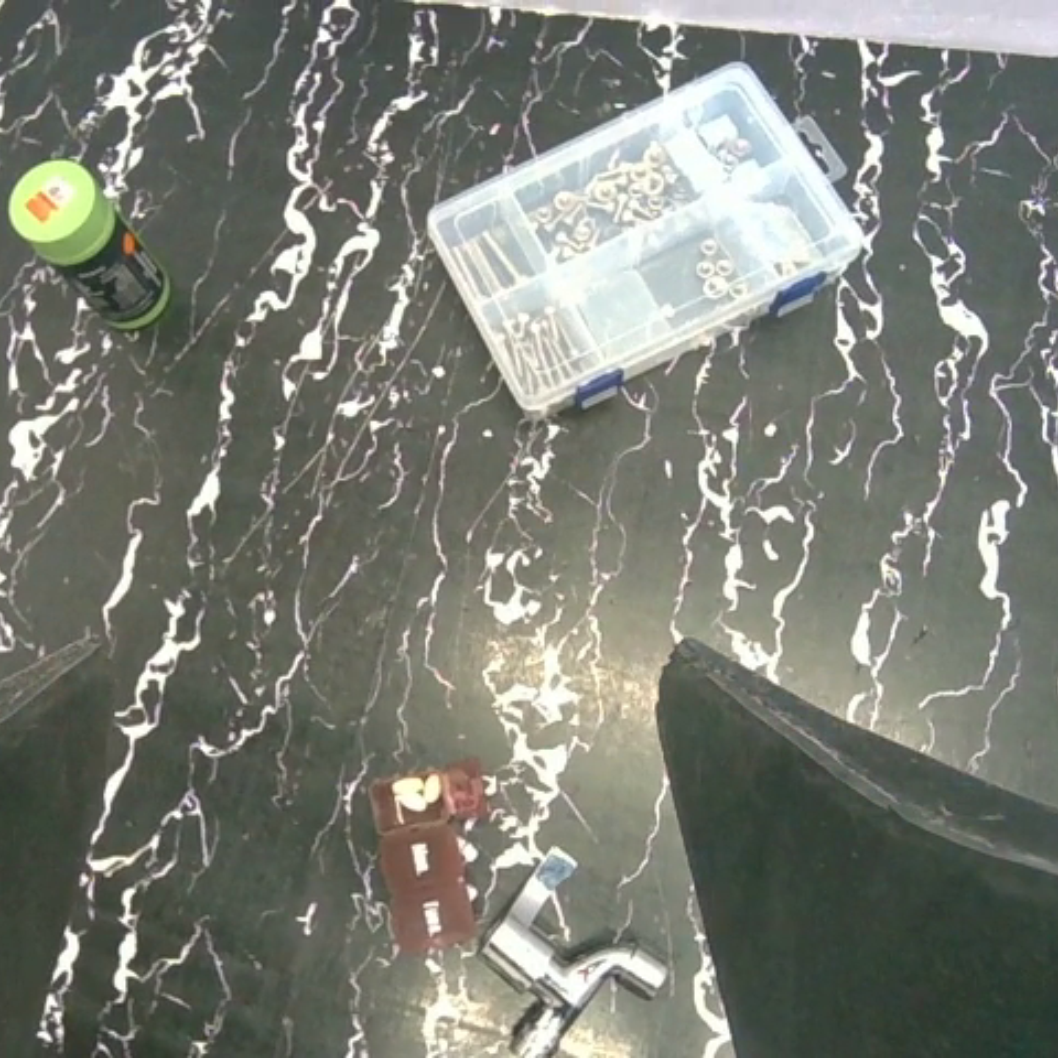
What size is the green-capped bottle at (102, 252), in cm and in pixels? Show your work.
Real size ≈ 11.2 cm
Endpoints: (25, 175), (162, 312)
Size in the image = √((162 - 25)² + (312 - 175)²) = 194 px
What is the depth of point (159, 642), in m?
0.553
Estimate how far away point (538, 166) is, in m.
0.537
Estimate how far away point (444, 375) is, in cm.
56.4
